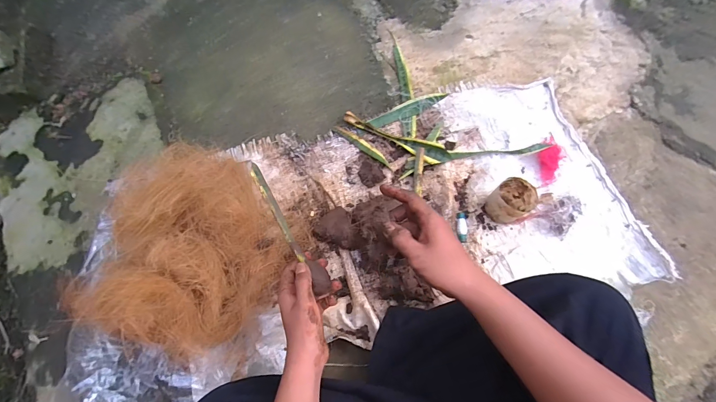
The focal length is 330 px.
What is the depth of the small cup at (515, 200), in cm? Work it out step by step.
Edges: (492, 220), (530, 183)
Physical size ≈ 10.0 cm
Size in pixels = √((530 - 492)² + (220 - 183)²) = 53 px
Distance from the camera = focal length · physical size / size in pixels = 330 · 10.0 / 53 = 62.3 cm
